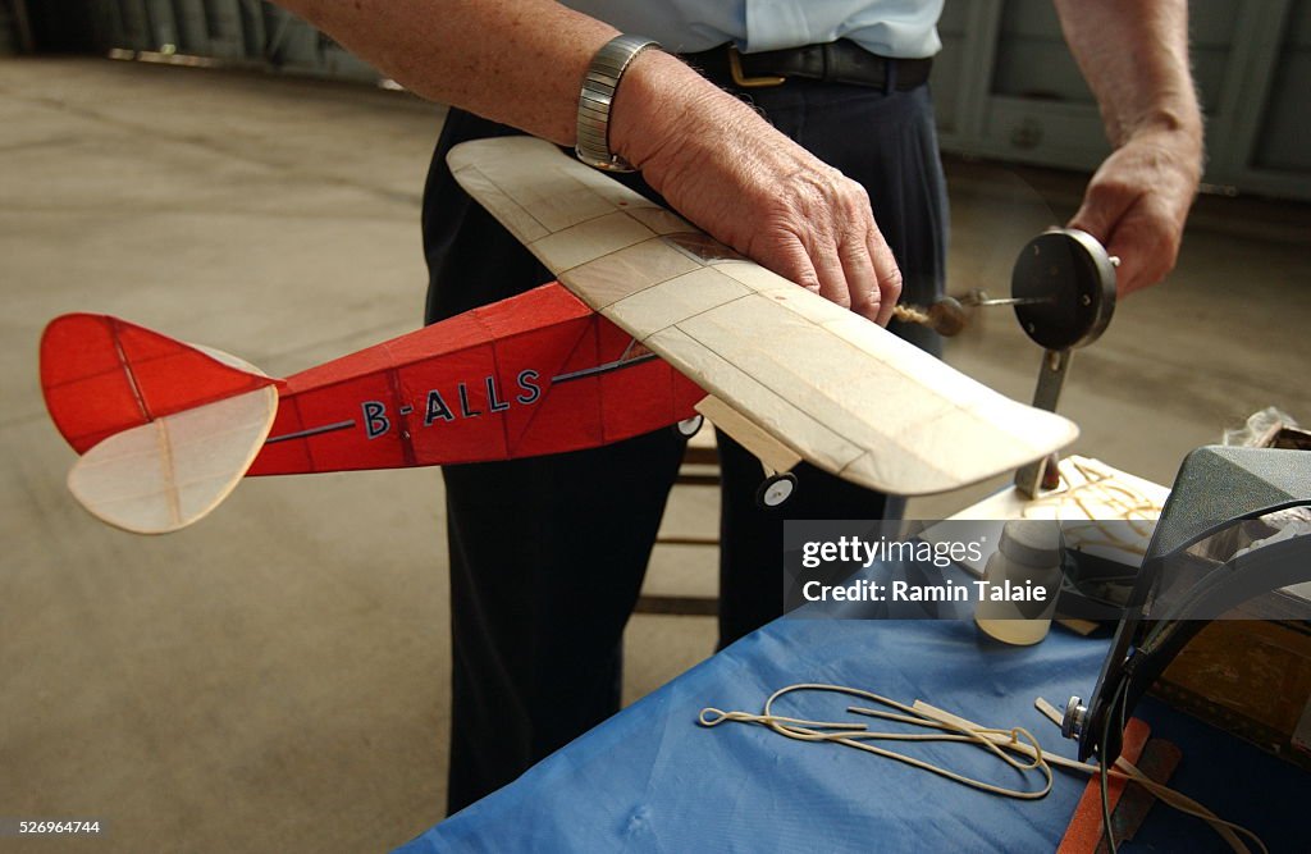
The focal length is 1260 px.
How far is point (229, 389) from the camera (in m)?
0.70
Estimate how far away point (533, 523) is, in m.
0.83
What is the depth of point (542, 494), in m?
0.82
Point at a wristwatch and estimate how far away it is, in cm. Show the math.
Location: (603, 100)
Edge pixels: (590, 165), (619, 36)
Span in pixels = sqrt((619 - 590)^2 + (165 - 36)^2) = 132 px
Physical span: about 6.7 cm
Distance from the camera = focal length * physical span / span in pixels = 1260 * 6.7 / 132 = 64.0 cm
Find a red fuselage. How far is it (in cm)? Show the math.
Location: (478, 393)
Edge pixels: (273, 425), (686, 378)
Span in pixels = sqrt((686 - 273)^2 + (425 - 378)^2) = 416 px
Physical span: about 24.9 cm
Distance from the camera = focal length * physical span / span in pixels = 1260 * 24.9 / 416 = 75.4 cm
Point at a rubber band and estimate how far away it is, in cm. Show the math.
Location: (903, 716)
Edge pixels: (703, 708), (1049, 766)
Span in pixels = sqrt((1049 - 703)^2 + (766 - 708)^2) = 351 px
Physical span: about 20.0 cm
Distance from the camera = focal length * physical span / span in pixels = 1260 * 20.0 / 351 = 71.8 cm
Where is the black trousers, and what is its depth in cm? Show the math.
Location: (617, 496)
Edge pixels: (450, 811), (859, 87)
Span in pixels = sqrt((859 - 450)^2 + (811 - 87)^2) = 832 px
Physical span: about 56.3 cm
Distance from the camera = focal length * physical span / span in pixels = 1260 * 56.3 / 832 = 85.3 cm
